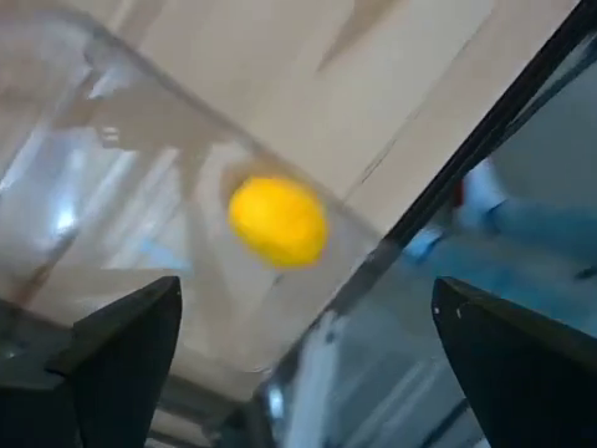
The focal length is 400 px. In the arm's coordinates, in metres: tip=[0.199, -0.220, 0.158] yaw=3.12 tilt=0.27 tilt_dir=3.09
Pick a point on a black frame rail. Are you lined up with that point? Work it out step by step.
Black frame rail: at (496, 118)
Where the gripper would land: (221, 167)
Error right in the image ≈ 0.214 m
Error up in the image ≈ 0.027 m
Image right, in the arm's axes = (cos(yaw), sin(yaw)) = (cos(3.12), sin(3.12)) = (-1.000, 0.022)
Image up, in the arm's axes = (-sin(yaw), cos(yaw)) = (-0.022, -1.000)
Move = error right × image right + error up × image up = 0.214 × (-1.000, 0.022) + 0.027 × (-0.022, -1.000) = (-0.215, -0.022) m
New position = tip + move = (0.199, -0.220) + (-0.215, -0.022) = (-0.016, -0.242) m
Length of the move = √((-0.215)² + (-0.022)²) = 0.216 m
Lined up (within 0.02 m)? 0.216 ≥ 0.02, so no
